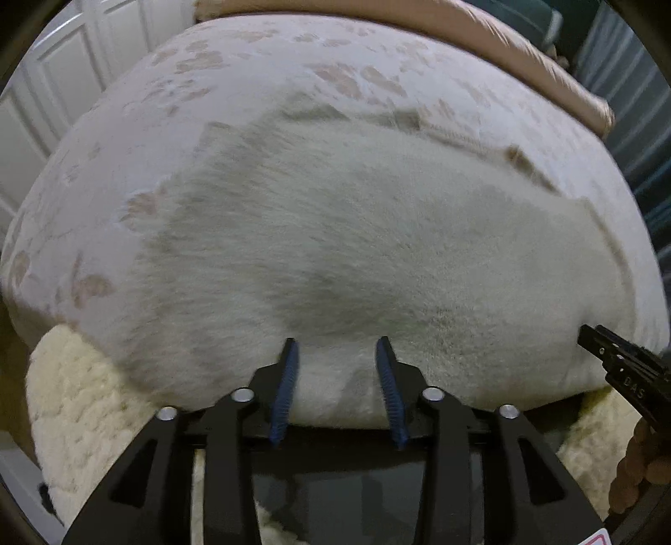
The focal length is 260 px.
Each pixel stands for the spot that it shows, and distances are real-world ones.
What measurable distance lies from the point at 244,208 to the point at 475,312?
181 mm

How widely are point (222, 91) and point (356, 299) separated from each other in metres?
0.291

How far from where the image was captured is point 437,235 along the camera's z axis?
182 millimetres

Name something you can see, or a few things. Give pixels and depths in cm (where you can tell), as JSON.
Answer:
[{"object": "bed", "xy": [126, 138]}, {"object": "sweater", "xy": [357, 235], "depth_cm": 17.6}]

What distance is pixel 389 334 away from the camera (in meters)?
0.152

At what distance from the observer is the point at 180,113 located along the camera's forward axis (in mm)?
205

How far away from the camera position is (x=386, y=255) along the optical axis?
17.3cm

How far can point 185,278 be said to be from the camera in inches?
5.84

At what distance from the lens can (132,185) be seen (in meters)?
0.167

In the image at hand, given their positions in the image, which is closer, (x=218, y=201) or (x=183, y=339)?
(x=183, y=339)

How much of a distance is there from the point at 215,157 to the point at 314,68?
0.675ft

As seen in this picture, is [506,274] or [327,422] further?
[506,274]

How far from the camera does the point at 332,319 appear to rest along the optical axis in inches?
5.96

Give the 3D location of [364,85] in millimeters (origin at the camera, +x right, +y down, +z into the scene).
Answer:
(32, -235, 247)

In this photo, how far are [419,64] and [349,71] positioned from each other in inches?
6.38

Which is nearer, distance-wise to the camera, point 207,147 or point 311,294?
point 311,294

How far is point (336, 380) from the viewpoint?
5.47 inches

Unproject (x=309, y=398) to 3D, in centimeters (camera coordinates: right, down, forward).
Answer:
(-1.6, 6.8, 13.3)
